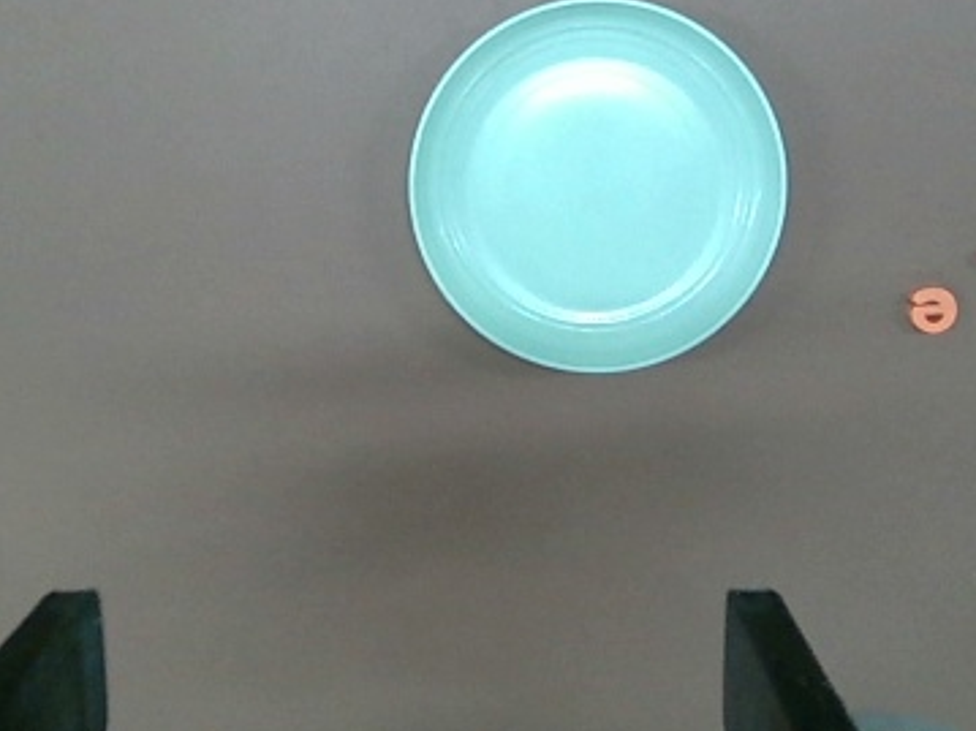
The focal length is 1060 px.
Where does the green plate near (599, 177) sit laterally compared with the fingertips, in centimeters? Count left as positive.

-7.2

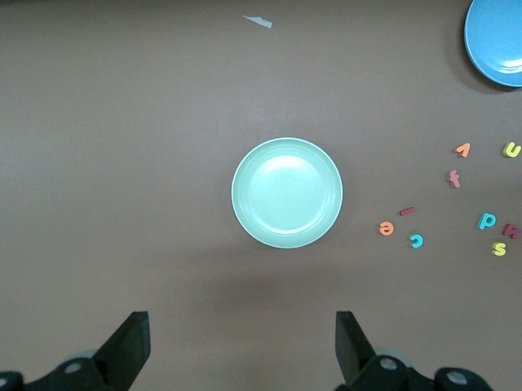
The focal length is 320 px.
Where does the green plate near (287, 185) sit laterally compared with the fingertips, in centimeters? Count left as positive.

-5.3

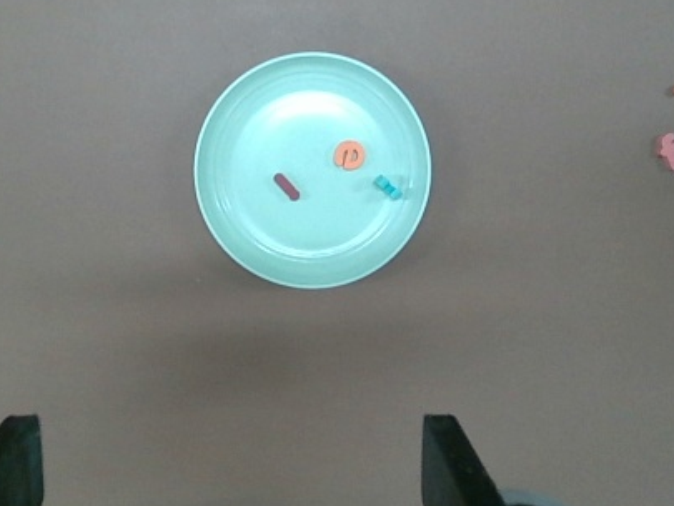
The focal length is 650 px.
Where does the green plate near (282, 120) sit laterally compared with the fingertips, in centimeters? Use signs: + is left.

-1.6

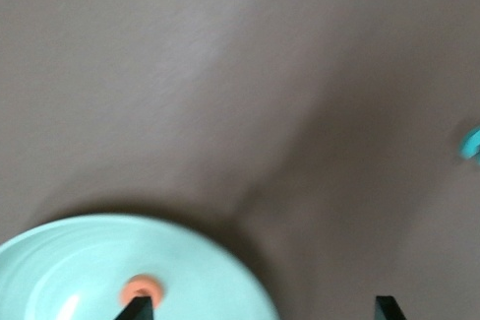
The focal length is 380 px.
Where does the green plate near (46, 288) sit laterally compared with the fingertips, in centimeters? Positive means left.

+14.2

